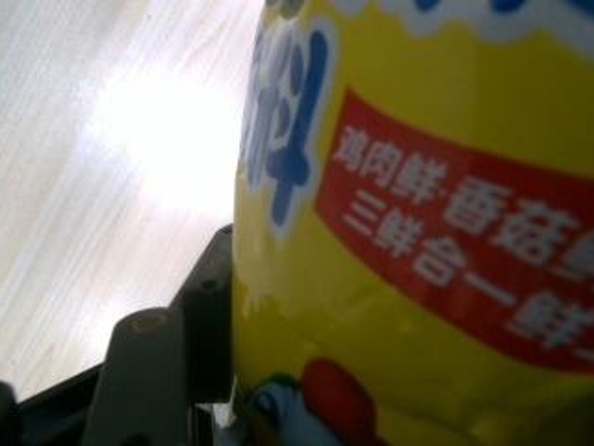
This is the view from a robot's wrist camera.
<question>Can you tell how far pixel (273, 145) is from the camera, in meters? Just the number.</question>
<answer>0.06</answer>
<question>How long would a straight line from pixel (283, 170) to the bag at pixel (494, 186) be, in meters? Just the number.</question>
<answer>0.03</answer>
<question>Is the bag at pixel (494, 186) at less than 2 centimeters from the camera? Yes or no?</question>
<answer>no</answer>
